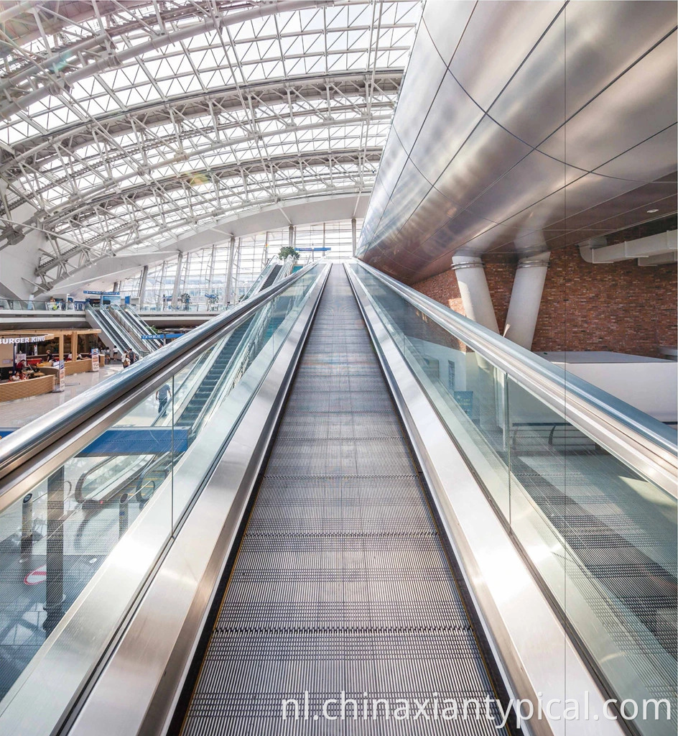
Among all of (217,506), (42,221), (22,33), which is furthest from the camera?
(42,221)

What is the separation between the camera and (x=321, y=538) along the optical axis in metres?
2.00

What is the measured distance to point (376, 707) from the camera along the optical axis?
1277 mm

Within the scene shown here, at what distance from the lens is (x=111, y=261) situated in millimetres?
36969

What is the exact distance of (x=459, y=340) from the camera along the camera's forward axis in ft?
7.40

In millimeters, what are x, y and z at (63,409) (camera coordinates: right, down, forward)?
(-762, 114, 1078)

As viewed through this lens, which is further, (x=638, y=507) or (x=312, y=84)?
(x=312, y=84)

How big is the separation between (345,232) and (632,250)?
117 ft

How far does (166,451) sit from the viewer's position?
174cm

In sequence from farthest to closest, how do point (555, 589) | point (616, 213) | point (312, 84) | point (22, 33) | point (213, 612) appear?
1. point (312, 84)
2. point (22, 33)
3. point (616, 213)
4. point (213, 612)
5. point (555, 589)

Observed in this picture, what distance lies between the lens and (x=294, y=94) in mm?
22156

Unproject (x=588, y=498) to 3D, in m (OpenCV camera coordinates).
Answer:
(0.82, 0.43, 1.28)

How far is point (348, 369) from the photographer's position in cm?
473

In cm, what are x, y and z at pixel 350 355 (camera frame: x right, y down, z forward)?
(16, -17, 540)

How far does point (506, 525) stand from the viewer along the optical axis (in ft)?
5.47

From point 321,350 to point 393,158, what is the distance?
5.61 metres

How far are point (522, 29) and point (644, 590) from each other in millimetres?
4388

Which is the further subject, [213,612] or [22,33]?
[22,33]

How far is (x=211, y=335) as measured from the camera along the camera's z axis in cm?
214

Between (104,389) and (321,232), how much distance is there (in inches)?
1685

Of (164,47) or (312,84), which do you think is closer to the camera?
(164,47)

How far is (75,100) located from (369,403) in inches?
941

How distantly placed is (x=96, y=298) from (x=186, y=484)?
30.7 metres
